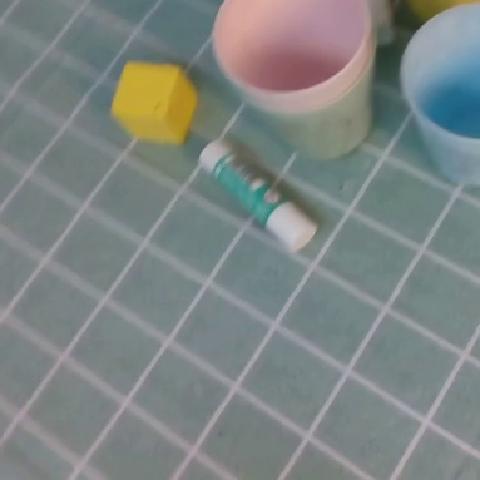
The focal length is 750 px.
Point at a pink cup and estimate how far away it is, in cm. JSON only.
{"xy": [292, 29], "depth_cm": 42.9}
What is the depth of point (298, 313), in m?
0.434
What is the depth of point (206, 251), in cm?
45.7
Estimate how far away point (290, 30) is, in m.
0.429
